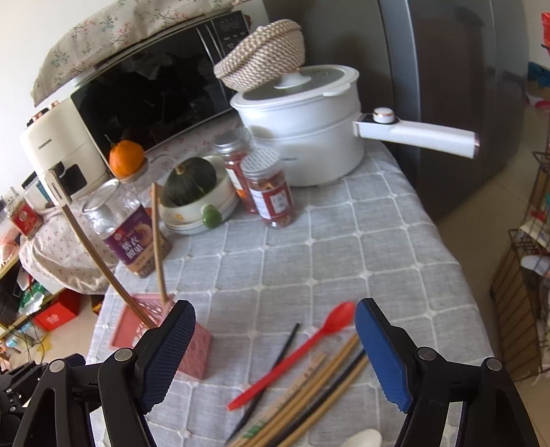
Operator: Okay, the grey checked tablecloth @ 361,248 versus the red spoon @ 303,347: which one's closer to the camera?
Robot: The red spoon.
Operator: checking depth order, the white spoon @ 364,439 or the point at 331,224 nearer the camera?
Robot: The white spoon @ 364,439.
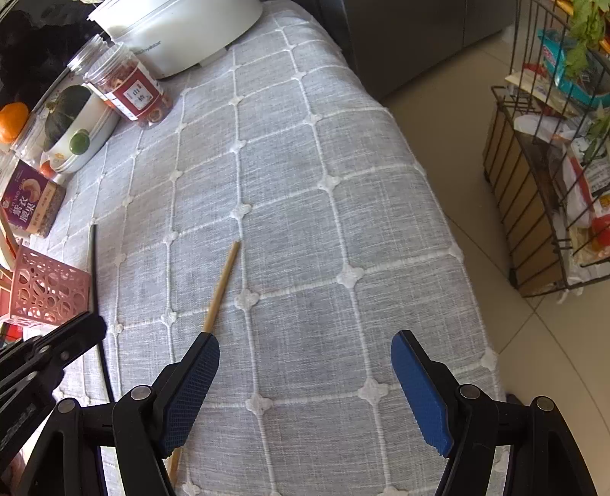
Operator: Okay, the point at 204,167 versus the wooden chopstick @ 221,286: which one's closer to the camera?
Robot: The wooden chopstick @ 221,286.
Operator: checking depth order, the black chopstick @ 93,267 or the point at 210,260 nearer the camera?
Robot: The point at 210,260.
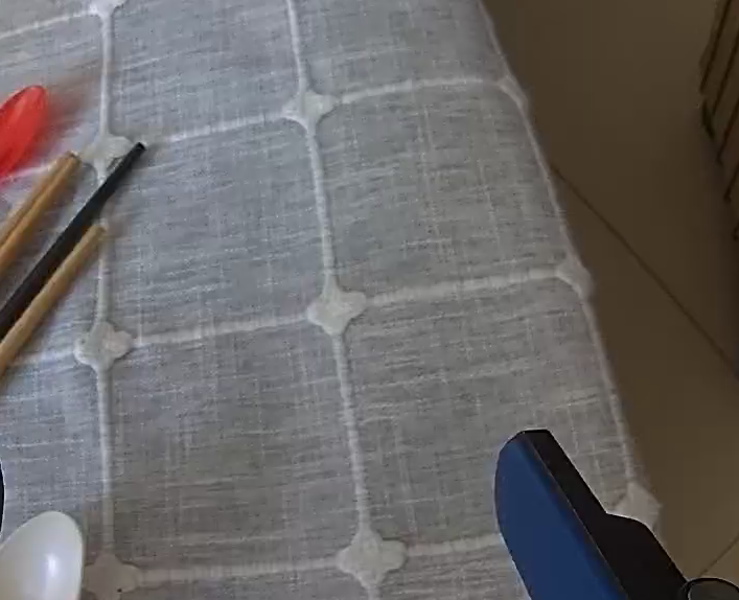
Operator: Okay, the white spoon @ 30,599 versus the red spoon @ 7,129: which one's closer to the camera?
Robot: The white spoon.
